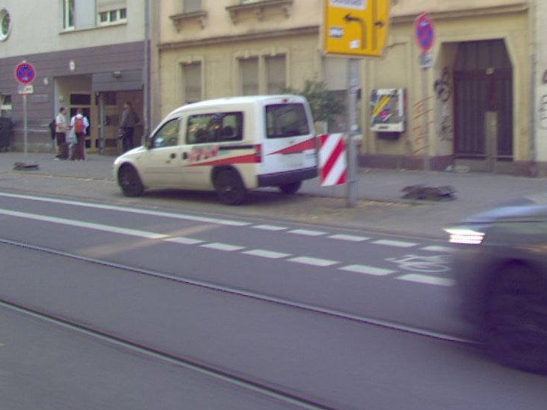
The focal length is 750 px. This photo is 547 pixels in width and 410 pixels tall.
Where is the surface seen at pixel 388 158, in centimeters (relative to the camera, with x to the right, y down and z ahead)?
(282, -109, 1816)

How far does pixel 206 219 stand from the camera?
1085 cm

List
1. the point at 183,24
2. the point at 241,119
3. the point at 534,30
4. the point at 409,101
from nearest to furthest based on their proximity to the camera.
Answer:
1. the point at 241,119
2. the point at 534,30
3. the point at 409,101
4. the point at 183,24

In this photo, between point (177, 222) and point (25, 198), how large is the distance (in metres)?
4.97

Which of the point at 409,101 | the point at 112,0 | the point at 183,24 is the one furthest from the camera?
the point at 112,0

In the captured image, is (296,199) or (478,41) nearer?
(296,199)

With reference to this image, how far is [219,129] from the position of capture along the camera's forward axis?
12684mm

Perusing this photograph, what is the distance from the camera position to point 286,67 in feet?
67.0

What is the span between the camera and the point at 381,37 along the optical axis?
11733 millimetres

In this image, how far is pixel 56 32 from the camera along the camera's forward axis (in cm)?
2881

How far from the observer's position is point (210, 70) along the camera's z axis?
2277 cm

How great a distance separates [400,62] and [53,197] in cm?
851

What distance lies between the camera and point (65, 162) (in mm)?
23495

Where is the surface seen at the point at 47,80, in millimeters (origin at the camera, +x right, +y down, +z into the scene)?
(-8749, -4720, 29660)

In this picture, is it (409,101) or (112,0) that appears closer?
(409,101)

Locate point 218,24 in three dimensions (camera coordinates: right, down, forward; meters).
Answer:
(-1.64, -5.25, 22.27)

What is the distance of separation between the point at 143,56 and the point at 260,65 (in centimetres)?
541

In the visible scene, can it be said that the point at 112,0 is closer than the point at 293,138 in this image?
No

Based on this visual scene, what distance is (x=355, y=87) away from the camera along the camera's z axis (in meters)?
21.3

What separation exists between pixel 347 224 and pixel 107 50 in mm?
18618

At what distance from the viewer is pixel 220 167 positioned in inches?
509

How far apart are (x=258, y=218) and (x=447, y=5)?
8.32 meters

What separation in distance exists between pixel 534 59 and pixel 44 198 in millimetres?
10137
